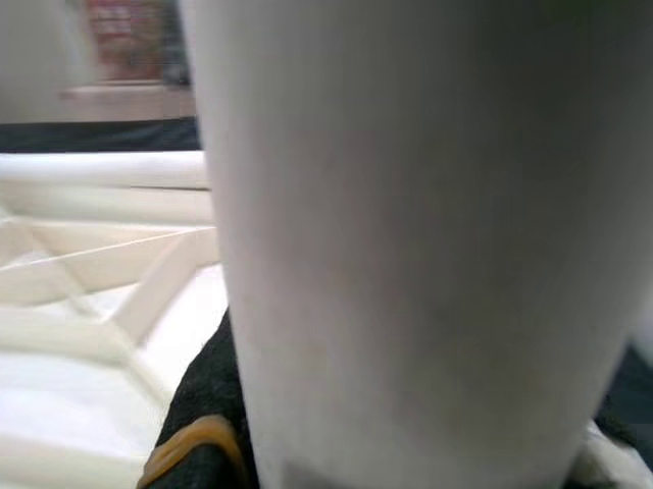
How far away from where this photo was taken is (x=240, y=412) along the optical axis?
0.07m

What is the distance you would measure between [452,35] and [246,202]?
0.03 metres

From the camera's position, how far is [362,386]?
0.199 ft

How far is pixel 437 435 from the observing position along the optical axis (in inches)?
2.50

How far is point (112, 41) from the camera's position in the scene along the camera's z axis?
2.882ft

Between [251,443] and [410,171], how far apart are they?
0.05 meters

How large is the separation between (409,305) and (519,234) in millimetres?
16

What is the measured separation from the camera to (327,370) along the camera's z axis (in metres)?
0.06

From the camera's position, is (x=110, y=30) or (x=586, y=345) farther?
(x=110, y=30)

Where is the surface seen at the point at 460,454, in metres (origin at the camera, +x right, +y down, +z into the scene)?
(0.021, 0.034, 0.065)

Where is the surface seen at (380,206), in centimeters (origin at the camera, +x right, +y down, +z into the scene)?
(0.6, -0.4, 5.0)

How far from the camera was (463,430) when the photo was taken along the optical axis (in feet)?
0.21

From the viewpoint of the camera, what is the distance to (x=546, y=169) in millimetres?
47

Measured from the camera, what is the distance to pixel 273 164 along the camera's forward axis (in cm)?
5.2

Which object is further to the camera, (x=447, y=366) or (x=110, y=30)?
(x=110, y=30)

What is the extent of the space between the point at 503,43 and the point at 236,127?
33 millimetres

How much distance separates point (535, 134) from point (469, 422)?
1.68 inches

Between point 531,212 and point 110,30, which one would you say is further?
point 110,30

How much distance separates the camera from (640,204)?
0.166 feet

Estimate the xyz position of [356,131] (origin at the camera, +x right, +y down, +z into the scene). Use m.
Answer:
(0.003, -0.012, 0.047)
